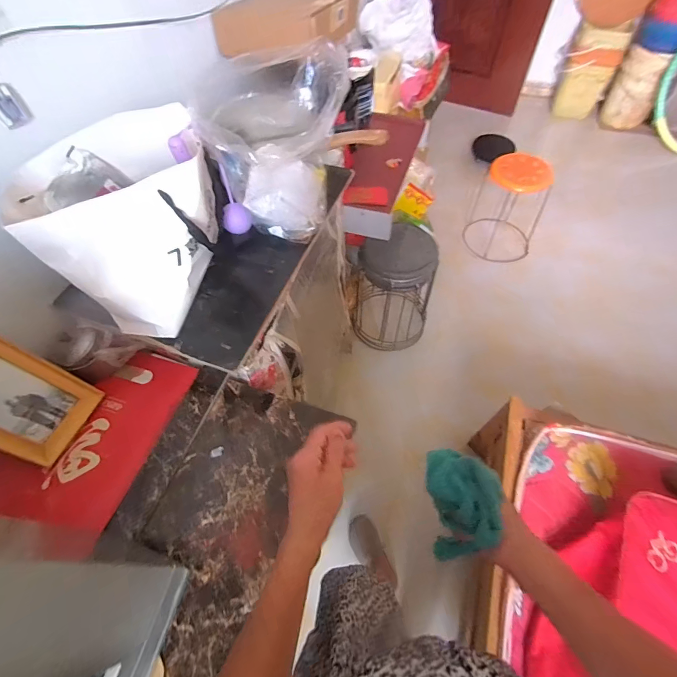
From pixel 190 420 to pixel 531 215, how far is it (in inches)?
71.08

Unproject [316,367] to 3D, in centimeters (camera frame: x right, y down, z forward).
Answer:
(-8.0, 10.2, 130.1)

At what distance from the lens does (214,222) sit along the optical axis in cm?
63.8

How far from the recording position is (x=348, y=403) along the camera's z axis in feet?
4.587

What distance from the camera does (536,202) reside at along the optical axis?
1723mm

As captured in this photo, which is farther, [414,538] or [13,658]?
[414,538]

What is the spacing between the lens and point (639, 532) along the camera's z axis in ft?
2.554

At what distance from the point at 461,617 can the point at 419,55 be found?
6.583 feet

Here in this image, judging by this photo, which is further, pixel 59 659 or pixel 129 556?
pixel 129 556

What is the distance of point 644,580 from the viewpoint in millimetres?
741

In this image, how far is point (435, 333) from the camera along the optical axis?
1651 millimetres

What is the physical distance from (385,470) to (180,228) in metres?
1.061

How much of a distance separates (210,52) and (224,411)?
86.9 cm

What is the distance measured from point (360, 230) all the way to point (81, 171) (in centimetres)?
74.3

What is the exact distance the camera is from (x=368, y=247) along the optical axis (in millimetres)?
1253

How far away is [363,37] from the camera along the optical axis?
154.6cm

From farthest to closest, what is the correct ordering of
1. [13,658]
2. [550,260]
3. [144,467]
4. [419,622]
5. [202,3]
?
[550,260] > [419,622] > [202,3] > [144,467] > [13,658]

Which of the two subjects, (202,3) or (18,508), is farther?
(202,3)

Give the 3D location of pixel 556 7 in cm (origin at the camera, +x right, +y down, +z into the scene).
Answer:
(117.4, -177.8, 195.1)

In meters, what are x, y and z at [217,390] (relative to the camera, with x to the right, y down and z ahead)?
(-0.231, 0.099, 0.693)

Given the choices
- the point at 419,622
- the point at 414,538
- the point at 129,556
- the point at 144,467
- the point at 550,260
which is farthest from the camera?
the point at 550,260

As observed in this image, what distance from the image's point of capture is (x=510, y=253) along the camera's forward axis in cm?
192.4

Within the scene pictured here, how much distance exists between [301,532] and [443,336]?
1368 millimetres
